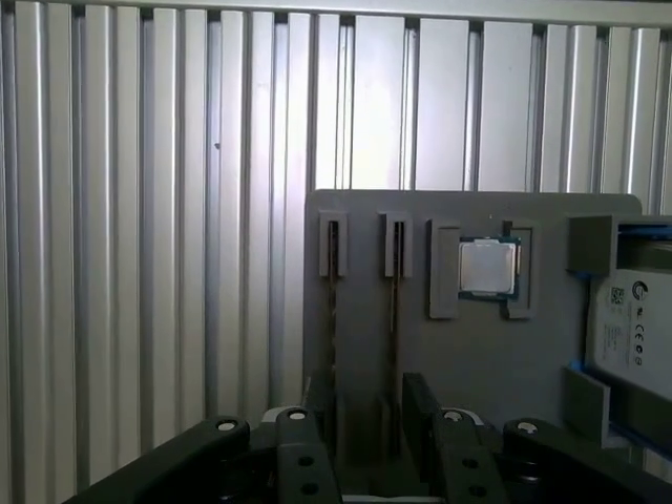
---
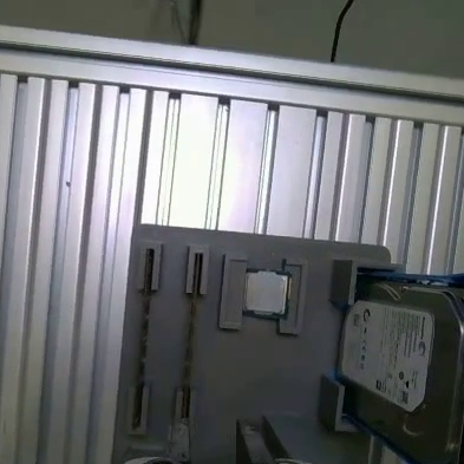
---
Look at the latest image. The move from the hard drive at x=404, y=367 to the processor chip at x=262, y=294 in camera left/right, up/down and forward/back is 7 centimeters left, 4 centimeters up and 9 centimeters forward.
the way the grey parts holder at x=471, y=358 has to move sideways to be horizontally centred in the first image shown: left.
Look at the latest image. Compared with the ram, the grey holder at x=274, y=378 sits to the right in the photo.
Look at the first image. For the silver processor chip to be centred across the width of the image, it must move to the left.
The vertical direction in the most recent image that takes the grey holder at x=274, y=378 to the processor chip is up.
